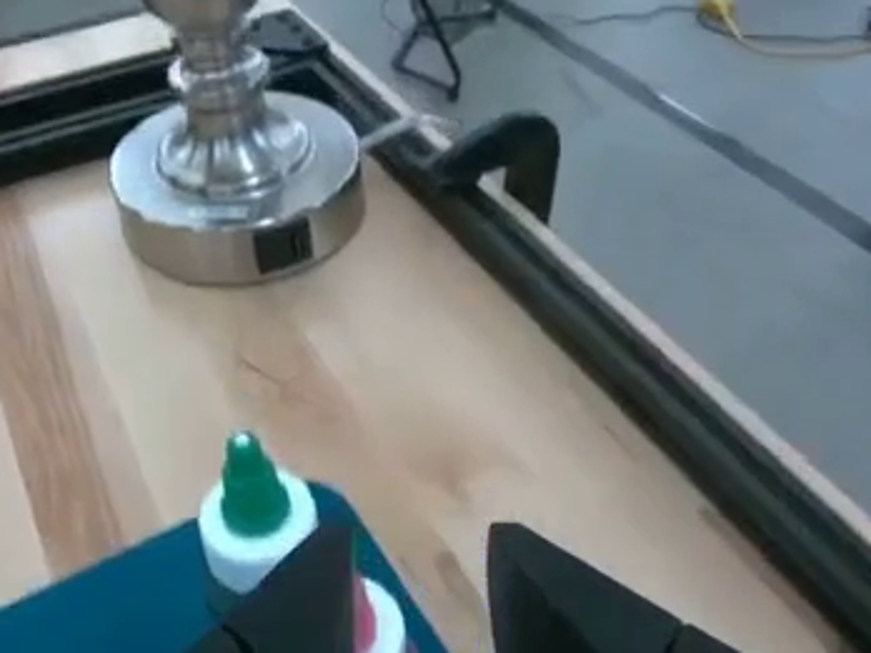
Prompt: Estimate the straight-line distance from the gripper tips to the small bottle near x=259, y=509. Give it in centimetres. Tell me briefly.
Response: I'd put it at 7.3 cm.

